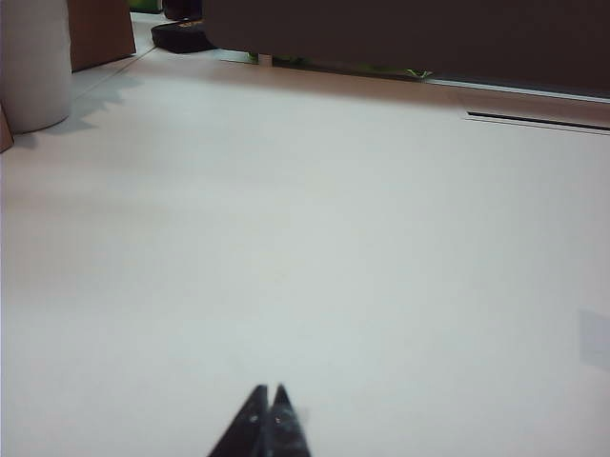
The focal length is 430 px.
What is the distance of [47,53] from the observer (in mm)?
434

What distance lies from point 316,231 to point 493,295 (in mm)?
144

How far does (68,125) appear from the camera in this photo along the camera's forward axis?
484 mm

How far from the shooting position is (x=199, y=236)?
1.128ft

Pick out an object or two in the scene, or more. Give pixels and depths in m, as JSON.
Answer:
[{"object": "white cylinder", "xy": [35, 64], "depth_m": 0.428}, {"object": "brown box", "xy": [100, 29], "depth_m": 0.628}]

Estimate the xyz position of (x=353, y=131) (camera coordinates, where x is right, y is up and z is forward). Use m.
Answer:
(0.050, 0.122, 0.540)

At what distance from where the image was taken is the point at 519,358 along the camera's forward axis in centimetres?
27.3

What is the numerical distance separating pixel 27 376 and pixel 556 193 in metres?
0.478

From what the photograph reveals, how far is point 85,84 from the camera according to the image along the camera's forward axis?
59.1cm

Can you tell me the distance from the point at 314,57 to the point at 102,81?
0.320 m

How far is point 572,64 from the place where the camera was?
67.9 centimetres

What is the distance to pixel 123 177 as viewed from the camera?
40.5 centimetres

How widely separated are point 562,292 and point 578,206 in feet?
0.499

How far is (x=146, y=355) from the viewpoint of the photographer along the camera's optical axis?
9.89 inches

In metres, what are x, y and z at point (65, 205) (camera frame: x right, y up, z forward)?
(-0.206, 0.020, 0.362)

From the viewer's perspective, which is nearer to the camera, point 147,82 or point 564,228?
point 564,228

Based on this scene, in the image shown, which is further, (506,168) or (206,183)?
(506,168)

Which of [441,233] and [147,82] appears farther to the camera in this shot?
[147,82]
